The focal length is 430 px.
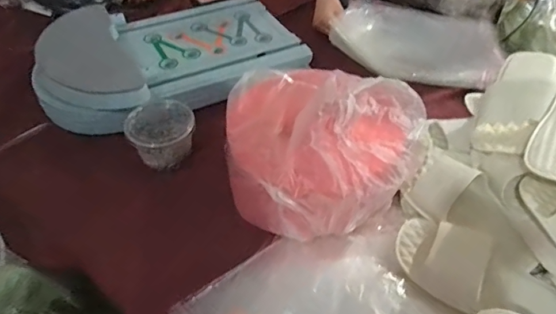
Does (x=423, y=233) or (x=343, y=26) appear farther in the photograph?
(x=343, y=26)

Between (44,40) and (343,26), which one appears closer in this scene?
(44,40)

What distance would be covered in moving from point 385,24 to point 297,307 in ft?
2.442

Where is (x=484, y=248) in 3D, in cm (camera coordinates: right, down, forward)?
(26.6, 11.8, 55.3)

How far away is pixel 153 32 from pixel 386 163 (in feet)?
1.984

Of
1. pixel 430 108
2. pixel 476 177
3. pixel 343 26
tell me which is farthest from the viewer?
pixel 343 26

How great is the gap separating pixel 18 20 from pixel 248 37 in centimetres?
60.3

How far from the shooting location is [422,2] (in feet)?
3.817

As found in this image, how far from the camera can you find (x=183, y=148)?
0.717m

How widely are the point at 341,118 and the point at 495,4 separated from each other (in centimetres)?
86.6

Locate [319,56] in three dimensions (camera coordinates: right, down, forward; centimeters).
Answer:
(10.2, -24.9, 106.5)

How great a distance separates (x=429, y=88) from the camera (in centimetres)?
88.2

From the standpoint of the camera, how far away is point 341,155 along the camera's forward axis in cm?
55.5

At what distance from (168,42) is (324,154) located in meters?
0.498

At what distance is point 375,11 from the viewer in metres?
1.037

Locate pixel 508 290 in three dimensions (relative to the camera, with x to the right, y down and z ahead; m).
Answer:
(0.295, 0.171, 0.549)

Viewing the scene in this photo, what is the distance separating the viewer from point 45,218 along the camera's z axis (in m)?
0.852

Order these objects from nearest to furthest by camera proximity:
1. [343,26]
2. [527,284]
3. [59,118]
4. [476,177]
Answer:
[527,284] → [476,177] → [59,118] → [343,26]

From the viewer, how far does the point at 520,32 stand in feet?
3.490

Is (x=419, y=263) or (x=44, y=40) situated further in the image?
(x=44, y=40)

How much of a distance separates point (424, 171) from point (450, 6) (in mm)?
682

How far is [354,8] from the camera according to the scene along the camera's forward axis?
101.3 centimetres

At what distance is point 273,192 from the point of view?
21.17 inches
